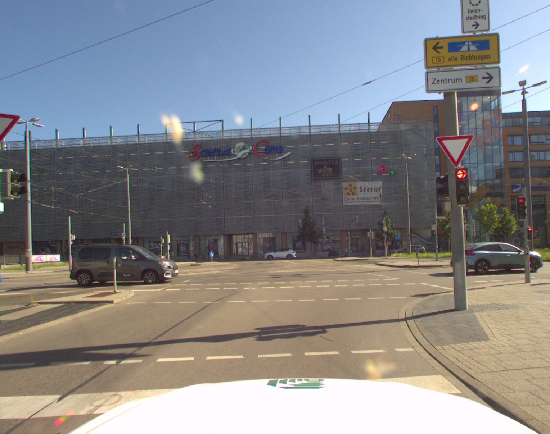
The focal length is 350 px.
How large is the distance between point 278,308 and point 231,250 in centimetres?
5834

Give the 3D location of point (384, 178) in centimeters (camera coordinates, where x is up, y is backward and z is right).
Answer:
(801, -7435, 2348)

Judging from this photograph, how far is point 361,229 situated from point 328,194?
360 inches

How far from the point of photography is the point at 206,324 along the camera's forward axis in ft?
22.8

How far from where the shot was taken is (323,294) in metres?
10.7

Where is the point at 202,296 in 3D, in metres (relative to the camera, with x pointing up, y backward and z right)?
(-2.47, -10.80, -2.24)

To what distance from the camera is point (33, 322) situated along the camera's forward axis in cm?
737

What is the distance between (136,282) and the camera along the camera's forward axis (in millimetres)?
15145

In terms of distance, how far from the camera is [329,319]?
7.32 metres

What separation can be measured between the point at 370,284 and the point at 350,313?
548 centimetres

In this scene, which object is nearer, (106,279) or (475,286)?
(475,286)

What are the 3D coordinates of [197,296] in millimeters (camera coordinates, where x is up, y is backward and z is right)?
(-2467, -10947, -2426)

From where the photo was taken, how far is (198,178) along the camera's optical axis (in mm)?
65291

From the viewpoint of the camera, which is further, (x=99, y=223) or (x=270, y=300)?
(x=99, y=223)

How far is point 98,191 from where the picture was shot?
264 feet

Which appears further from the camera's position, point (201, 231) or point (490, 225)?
point (201, 231)

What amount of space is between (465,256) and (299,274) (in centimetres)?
817

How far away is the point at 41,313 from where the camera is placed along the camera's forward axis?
846 centimetres

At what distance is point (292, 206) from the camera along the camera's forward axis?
2488 inches

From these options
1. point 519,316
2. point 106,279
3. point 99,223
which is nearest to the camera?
point 519,316

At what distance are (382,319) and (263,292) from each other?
5205 millimetres

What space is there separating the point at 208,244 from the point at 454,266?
52.3 meters

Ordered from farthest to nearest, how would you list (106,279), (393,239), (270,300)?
(393,239) > (106,279) > (270,300)
